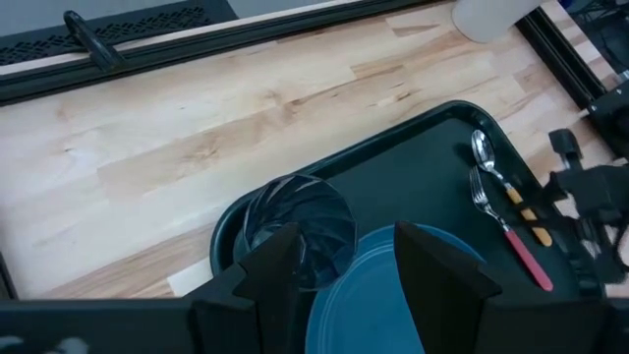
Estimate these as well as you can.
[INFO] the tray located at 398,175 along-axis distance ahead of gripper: 30.6 cm
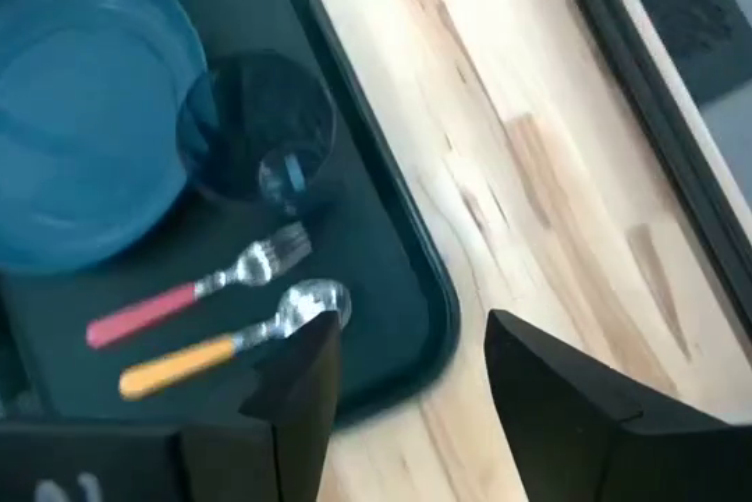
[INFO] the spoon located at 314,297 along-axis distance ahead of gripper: 21.4 cm
